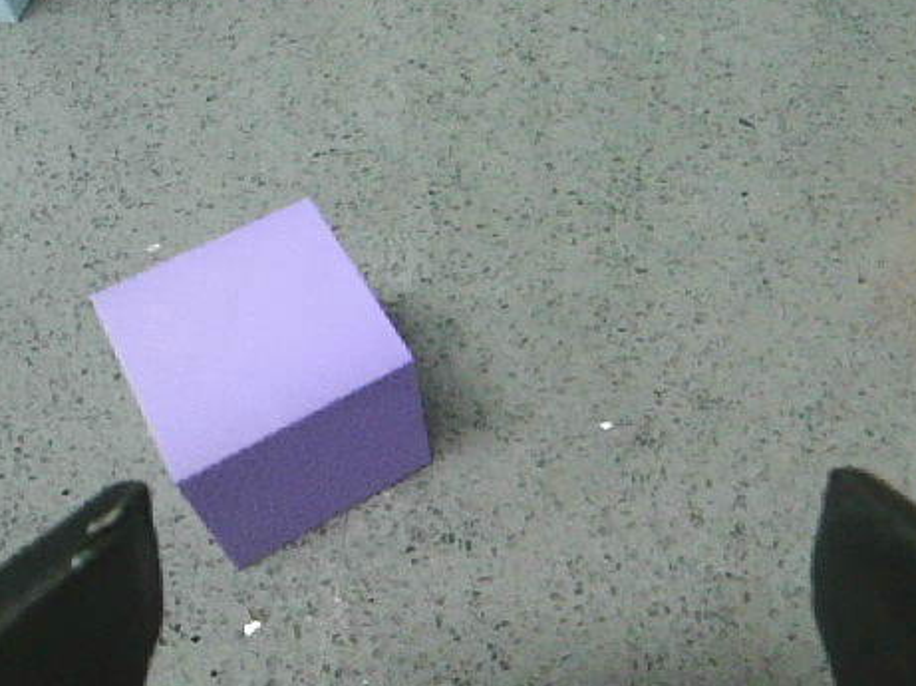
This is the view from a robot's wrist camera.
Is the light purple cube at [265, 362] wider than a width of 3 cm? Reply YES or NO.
YES

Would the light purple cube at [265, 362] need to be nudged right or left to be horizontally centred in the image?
right

